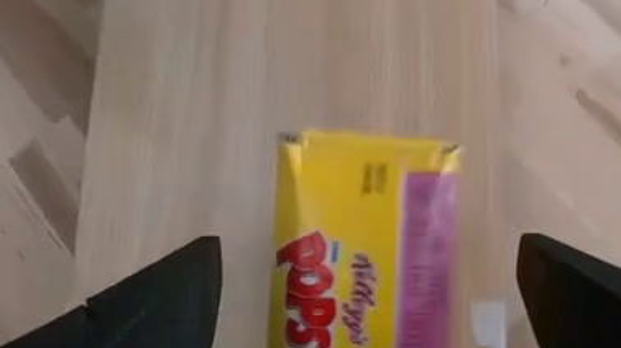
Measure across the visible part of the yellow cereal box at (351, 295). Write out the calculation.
Actual size ≈ 3.6 cm
Edge pixels: (271, 290), (448, 302)
Size in the image = √((448 - 271)² + (302 - 290)²) = 177 px
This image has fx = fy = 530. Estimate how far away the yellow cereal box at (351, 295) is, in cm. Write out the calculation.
Distance from the camera = focal length × actual size / size in the image = 530 × 3.6 / 177 = 10.8 cm
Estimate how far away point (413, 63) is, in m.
0.247
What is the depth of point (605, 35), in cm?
28.9
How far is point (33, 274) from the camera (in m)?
0.292
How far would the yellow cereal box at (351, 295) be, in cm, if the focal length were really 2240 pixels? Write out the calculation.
Distance from the camera = focal length × actual size / size in the image = 2240 × 3.6 / 177 = 45.6 cm
